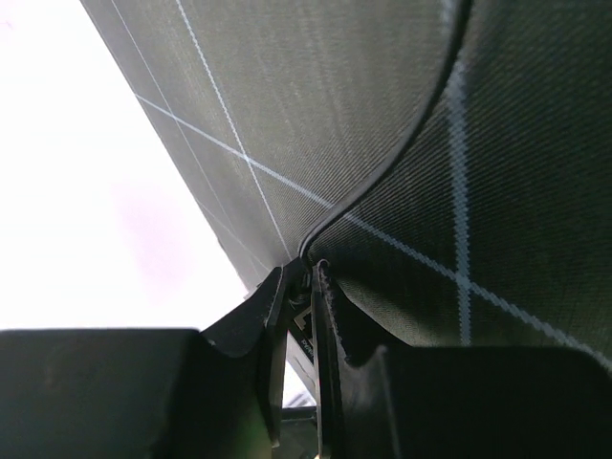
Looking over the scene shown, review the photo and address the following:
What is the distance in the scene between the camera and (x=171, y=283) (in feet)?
1.535

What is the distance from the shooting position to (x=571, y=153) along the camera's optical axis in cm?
4.4

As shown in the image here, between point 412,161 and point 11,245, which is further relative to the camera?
point 11,245

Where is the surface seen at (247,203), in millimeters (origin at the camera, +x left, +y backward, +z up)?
(32, -199, 14)

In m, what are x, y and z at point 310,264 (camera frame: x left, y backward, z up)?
(-0.001, -0.148, -0.014)

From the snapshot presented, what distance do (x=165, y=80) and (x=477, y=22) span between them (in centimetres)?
18.5

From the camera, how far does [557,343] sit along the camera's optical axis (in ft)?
0.212

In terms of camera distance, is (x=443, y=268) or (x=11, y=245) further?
(x=11, y=245)

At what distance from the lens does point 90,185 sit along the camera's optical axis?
0.369 metres

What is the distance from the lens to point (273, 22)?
8.0 cm

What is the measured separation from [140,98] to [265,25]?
0.265m

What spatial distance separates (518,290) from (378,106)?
1.61 inches

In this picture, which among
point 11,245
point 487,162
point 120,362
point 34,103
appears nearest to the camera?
point 120,362

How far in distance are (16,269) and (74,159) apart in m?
0.125

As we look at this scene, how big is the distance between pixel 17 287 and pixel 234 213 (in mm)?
282

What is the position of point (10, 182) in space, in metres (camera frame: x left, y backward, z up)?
(0.267, -0.333, 0.042)

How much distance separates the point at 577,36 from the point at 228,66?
0.098 meters

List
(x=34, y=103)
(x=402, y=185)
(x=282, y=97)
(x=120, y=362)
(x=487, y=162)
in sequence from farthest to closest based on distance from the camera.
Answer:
(x=34, y=103)
(x=282, y=97)
(x=402, y=185)
(x=487, y=162)
(x=120, y=362)

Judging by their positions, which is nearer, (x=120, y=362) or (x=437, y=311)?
(x=120, y=362)

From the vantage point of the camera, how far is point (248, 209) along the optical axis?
0.206m

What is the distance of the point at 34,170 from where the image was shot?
0.339 meters

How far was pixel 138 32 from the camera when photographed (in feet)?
0.612

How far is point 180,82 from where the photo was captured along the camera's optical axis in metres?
0.173
